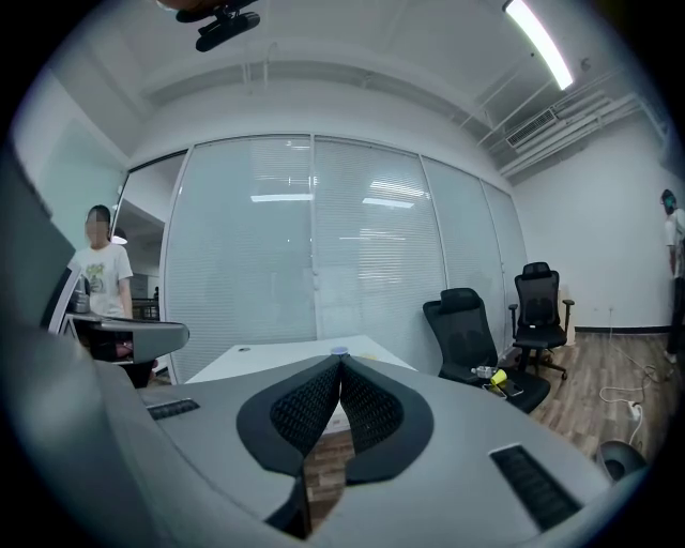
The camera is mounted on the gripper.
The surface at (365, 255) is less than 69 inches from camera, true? yes
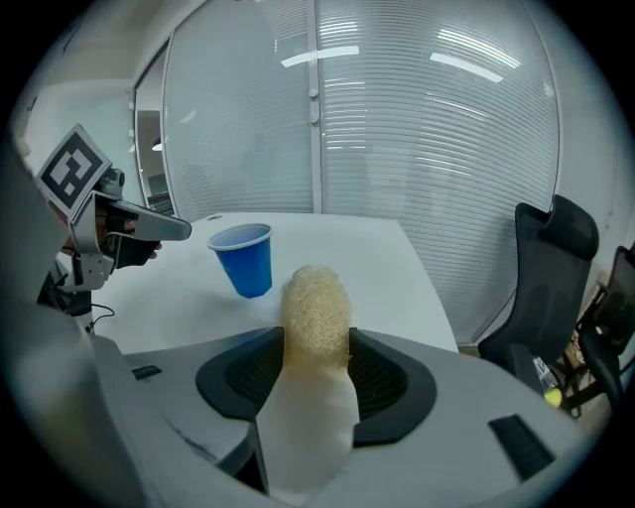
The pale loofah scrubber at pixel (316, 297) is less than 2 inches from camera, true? no
